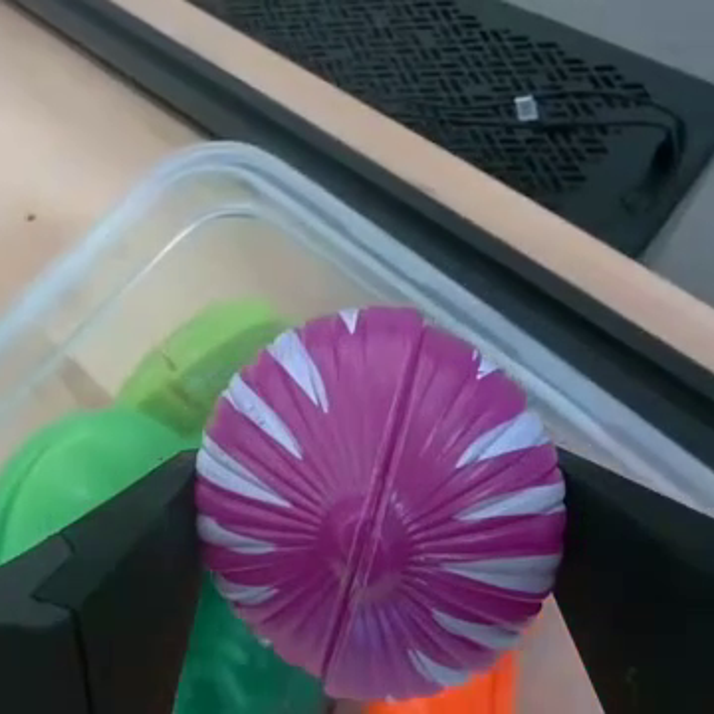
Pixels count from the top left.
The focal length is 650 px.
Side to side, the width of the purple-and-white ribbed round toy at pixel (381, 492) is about 5.3 centimeters.
